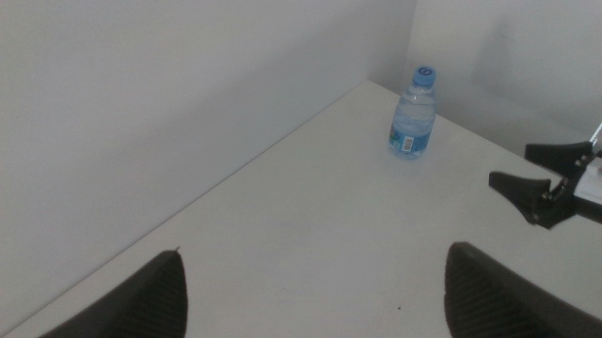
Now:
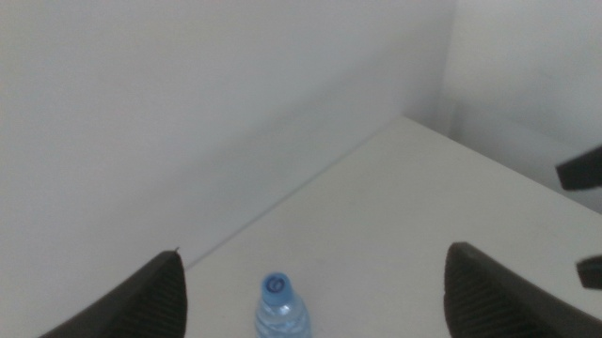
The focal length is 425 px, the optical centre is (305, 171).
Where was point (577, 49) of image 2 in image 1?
[538, 9]
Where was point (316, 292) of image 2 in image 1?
[281, 253]
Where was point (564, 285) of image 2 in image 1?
[519, 240]
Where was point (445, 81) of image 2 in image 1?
[410, 43]
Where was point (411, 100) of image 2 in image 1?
[376, 62]
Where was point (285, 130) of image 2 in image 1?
[247, 90]
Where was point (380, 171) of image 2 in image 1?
[345, 133]
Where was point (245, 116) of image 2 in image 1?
[205, 76]
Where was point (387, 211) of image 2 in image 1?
[351, 173]
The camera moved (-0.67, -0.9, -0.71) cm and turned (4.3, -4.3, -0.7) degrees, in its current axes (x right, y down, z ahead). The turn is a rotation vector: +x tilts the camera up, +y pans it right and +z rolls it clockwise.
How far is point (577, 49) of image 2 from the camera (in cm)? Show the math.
Same point in image 1: (538, 9)
Lens distortion: small
Without the rotation = (538, 9) rotated by (-4.3, 4.3, 0.7) degrees = (576, 41)
Parallax in y = 41 - 49 = -8 px, too small to triangulate
Depth ~ 72.0 cm
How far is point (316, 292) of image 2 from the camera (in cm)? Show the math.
Same point in image 1: (281, 253)
Lens distortion: small
Without the rotation = (281, 253) rotated by (-4.3, 4.3, 0.7) degrees = (312, 286)
Parallax in y = 286 - 292 = -6 px, too small to triangulate
Depth ~ 62.2 cm
